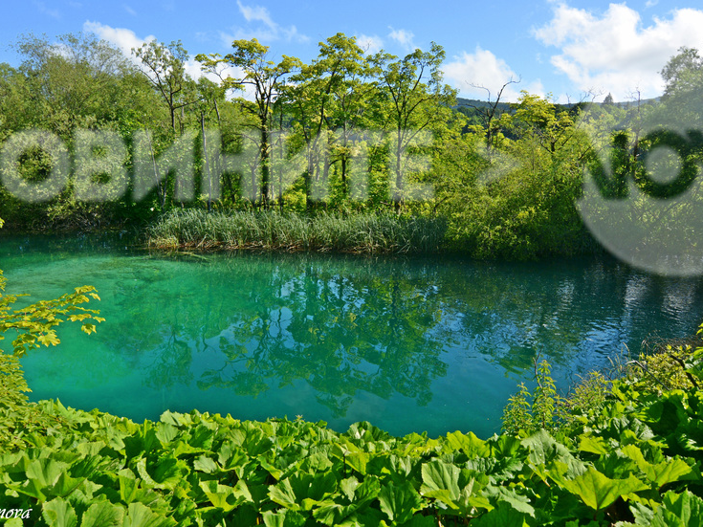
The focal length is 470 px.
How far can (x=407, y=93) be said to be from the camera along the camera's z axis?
18.8 metres

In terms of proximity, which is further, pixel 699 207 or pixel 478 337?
pixel 699 207

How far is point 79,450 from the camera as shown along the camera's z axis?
1547 millimetres

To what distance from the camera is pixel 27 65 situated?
22.6 m

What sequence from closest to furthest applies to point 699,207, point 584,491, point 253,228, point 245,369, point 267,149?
point 584,491 → point 245,369 → point 699,207 → point 253,228 → point 267,149

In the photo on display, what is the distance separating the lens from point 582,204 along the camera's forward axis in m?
14.4

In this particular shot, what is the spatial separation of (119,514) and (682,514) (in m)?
1.21

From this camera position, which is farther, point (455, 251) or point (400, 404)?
point (455, 251)

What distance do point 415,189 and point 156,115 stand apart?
44.9ft

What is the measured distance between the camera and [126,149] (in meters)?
20.5

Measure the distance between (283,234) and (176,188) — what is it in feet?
25.4

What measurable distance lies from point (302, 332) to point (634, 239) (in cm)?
1175

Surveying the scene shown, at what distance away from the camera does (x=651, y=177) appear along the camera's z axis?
13.6 metres

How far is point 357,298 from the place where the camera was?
9820 mm

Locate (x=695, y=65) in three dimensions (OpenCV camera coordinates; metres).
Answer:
(9.72, -5.59, 12.97)

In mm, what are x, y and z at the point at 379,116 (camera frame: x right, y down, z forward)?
(1227, -6425, 20411)

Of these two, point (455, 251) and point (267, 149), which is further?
point (267, 149)

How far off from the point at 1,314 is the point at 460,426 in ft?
12.5

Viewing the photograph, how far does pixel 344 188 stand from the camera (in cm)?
1967

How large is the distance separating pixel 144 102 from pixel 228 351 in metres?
21.8

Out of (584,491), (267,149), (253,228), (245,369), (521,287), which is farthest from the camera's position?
(267,149)

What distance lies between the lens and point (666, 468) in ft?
3.89

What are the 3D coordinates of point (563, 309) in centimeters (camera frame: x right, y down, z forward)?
(398, 86, 868)
